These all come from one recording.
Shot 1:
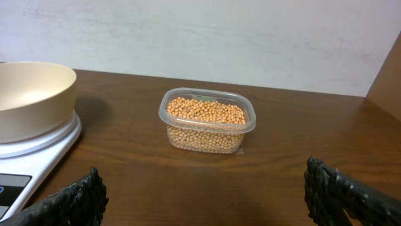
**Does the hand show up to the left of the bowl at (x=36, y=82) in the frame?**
nope

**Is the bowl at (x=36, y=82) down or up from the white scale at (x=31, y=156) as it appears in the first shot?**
up

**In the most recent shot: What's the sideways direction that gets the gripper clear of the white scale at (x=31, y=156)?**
right

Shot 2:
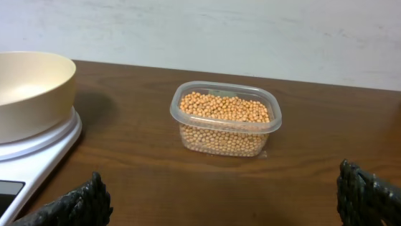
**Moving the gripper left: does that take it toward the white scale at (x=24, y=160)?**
yep

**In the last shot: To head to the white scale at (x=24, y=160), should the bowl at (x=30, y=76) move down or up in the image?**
down

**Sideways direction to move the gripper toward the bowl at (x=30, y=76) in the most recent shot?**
left

